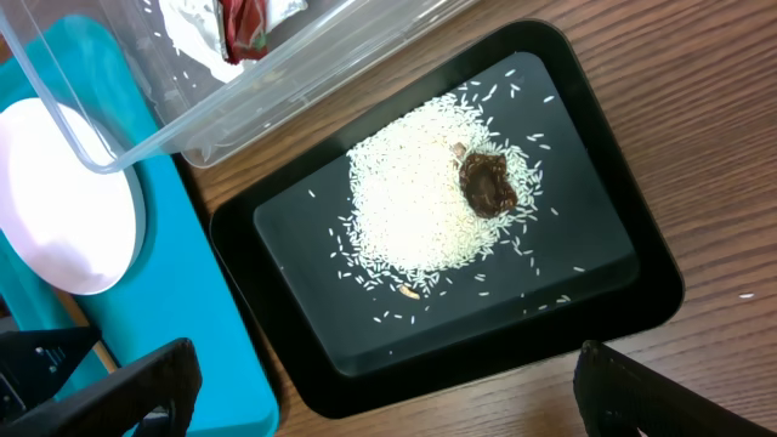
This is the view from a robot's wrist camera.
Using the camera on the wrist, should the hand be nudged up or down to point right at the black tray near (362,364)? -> Down
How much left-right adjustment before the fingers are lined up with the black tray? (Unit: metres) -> Left by 0.020 metres
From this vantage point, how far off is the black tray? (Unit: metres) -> 0.332 metres
